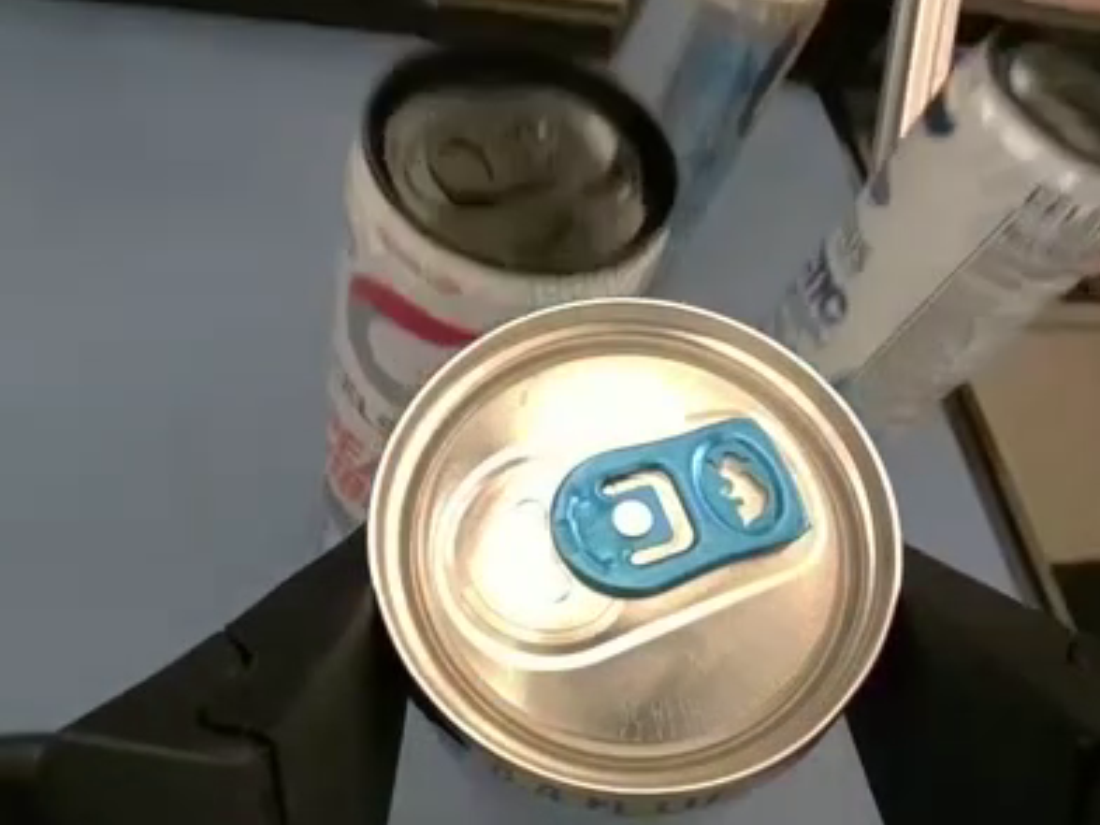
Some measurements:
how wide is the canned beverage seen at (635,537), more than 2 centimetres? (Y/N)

Y

